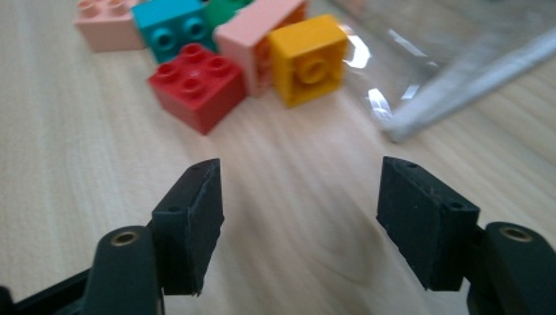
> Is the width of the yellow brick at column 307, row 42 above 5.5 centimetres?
no
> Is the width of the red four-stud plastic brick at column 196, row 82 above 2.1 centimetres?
yes
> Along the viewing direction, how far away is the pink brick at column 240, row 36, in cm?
The depth is 12.4 centimetres.
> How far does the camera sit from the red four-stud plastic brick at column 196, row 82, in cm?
Looks like 12.4 centimetres.
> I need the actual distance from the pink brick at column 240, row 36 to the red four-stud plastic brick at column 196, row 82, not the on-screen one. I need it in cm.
Approximately 2.8 centimetres.
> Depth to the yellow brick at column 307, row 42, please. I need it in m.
The camera is 0.120 metres from the yellow brick at column 307, row 42.
